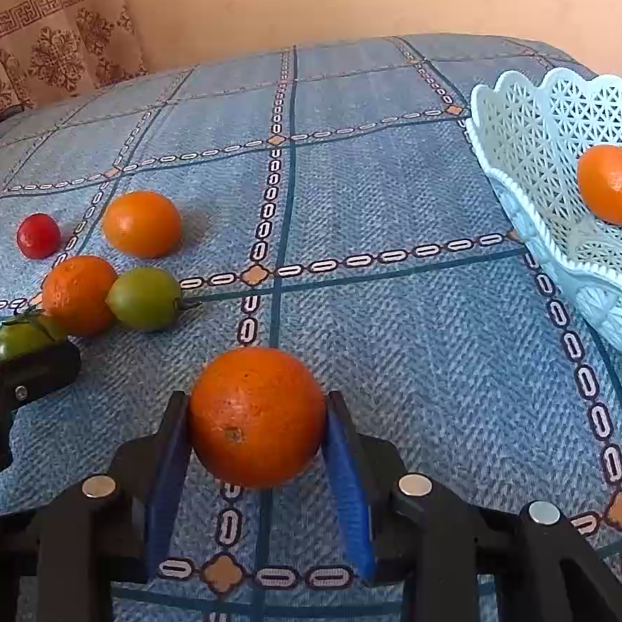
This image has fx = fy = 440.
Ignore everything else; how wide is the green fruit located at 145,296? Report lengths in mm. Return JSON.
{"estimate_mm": 29}
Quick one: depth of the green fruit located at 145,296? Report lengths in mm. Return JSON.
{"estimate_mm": 178}
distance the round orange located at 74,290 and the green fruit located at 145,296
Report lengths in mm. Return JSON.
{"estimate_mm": 34}
